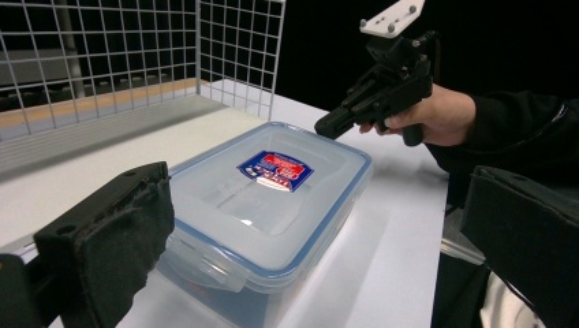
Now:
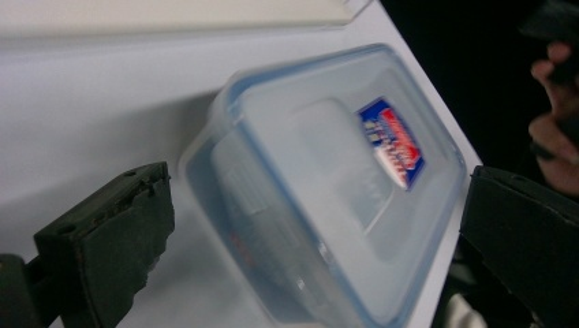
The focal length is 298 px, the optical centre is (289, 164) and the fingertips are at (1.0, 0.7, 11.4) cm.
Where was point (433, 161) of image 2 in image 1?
[323, 167]
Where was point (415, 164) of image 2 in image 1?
[300, 174]
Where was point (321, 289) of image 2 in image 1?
[224, 269]
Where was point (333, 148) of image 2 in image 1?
[218, 190]
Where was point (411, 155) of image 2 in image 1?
[296, 170]
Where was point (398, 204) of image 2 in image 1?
[283, 201]
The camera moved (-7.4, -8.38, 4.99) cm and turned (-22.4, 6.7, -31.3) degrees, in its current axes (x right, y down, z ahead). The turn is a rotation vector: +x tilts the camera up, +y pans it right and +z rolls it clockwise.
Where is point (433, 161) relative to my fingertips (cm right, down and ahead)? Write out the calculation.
Same point in image 1: (323, 167)
Lens distortion: small
Corrected for the turn = (323, 167) rotated by (22.4, -6.7, 31.3) degrees = (316, 60)
Shift in x = 316 - 433 = -117 px
Pixels from centre = 316 - 289 = 27 px
Depth = (focal length · move right - pixels from centre · move ahead) / shift = (298 · (-7.4) - 27 · 4.99) / (-117) = (-2205.2 - 134.73) / (-117) = -2339.93 / (-117) = 20.0 cm
Right of the camera = (x - centre x) · depth / focal length = (433 - 289) · 20.0 / 298 = 9.7 cm
Down from the camera = (y - centre y) · depth / focal length = (161 - 164) · 20.0 / 298 = -0.2 cm
Offset = (right, down, depth) - fingertips = (9.7, -0.2, 20.0) - (1.0, 0.7, 11.4) = (8.7, -0.9, 8.6) cm
Would the fingertips close on that exact spot? no
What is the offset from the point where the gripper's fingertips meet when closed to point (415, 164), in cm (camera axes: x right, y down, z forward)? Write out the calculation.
Same point in image 1: (300, 174)
Lens distortion: small
Corrected for the turn = (300, 174) rotated by (22.4, -6.7, 31.3) degrees = (292, 54)
Shift in x = 292 - 415 = -123 px
Pixels from centre = 292 - 289 = 3 px
Depth = (focal length · move right - pixels from centre · move ahead) / shift = (298 · (-7.4) - 3 · 4.99) / (-123) = (-2205.2 - 14.97) / (-123) = -2220.17 / (-123) = 18.1 cm
Right of the camera = (x - centre x) · depth / focal length = (415 - 289) · 18.1 / 298 = 7.7 cm
Down from the camera = (y - centre y) · depth / focal length = (164 - 164) · 18.1 / 298 = 0.0 cm
Offset = (right, down, depth) - fingertips = (7.7, 0.0, 18.1) - (1.0, 0.7, 11.4) = (6.7, -0.7, 6.7) cm
Would the fingertips close on that exact spot? no
